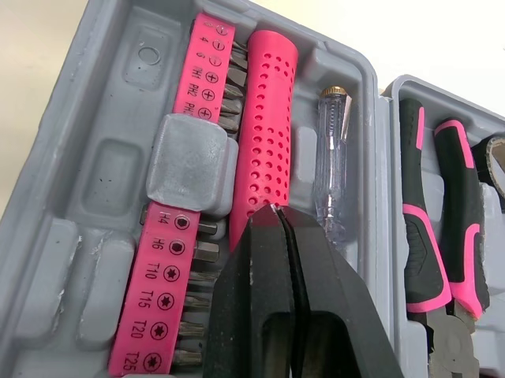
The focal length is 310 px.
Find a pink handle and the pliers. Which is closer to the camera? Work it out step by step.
Pink handle: pixel (264, 118), depth ≈ 11.3 cm
Pliers: pixel (459, 205), depth ≈ 14.7 cm
Depths: 11.3 < 14.7
Closer: pink handle
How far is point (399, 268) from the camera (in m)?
0.118
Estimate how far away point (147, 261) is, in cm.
8.8
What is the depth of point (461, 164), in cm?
15.1
